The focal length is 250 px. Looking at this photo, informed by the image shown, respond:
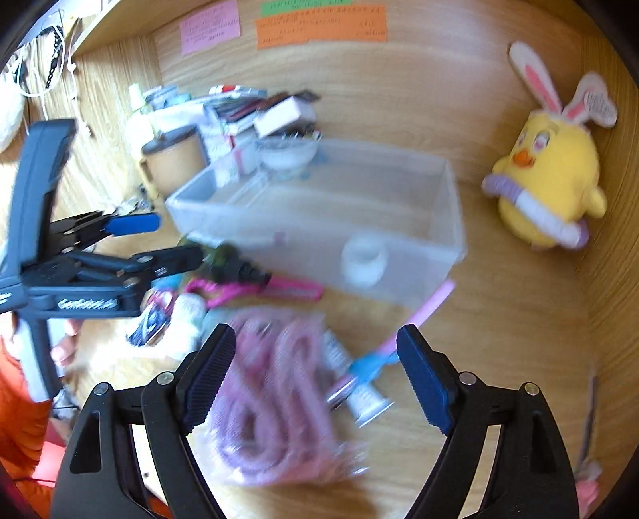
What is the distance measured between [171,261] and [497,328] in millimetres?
264

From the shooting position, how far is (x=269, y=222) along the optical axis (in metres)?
0.179

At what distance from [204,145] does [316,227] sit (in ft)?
0.958

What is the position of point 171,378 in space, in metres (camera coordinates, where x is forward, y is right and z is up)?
(0.066, -0.048, -0.038)

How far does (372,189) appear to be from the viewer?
0.296m

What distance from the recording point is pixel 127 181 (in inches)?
15.00

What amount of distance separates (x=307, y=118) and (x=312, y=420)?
14.52 inches

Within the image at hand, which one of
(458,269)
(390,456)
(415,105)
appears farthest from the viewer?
(415,105)

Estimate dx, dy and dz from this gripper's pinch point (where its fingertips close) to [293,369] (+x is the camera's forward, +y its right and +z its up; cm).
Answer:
(0.6, -1.4, -2.5)

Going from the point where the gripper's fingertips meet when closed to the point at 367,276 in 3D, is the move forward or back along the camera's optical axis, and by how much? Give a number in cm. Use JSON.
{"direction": "forward", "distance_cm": 5.7}

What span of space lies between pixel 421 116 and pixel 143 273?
0.387m

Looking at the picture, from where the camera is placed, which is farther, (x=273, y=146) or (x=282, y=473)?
(x=273, y=146)

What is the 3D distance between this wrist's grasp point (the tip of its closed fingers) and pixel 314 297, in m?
0.082

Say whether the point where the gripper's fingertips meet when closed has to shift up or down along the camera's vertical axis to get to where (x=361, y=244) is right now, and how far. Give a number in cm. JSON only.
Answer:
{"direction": "up", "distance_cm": 5.0}

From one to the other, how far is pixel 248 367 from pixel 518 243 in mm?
332

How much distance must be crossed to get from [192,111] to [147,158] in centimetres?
8.9

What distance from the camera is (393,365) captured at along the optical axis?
166 mm

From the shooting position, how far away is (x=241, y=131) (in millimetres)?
317

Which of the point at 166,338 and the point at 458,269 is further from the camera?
the point at 458,269

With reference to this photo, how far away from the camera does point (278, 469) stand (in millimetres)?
91

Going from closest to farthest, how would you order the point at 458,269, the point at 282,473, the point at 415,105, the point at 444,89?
the point at 282,473 < the point at 458,269 < the point at 444,89 < the point at 415,105

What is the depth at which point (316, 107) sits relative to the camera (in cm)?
34.4

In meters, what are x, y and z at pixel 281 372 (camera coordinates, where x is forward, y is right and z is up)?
(0.132, -0.019, -0.062)

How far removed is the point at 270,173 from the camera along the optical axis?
0.342 meters

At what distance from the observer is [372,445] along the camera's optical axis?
12.8cm

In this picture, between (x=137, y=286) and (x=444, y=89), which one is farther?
(x=444, y=89)

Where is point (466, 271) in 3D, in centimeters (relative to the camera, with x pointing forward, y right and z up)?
(21.8, 15.5, -0.7)
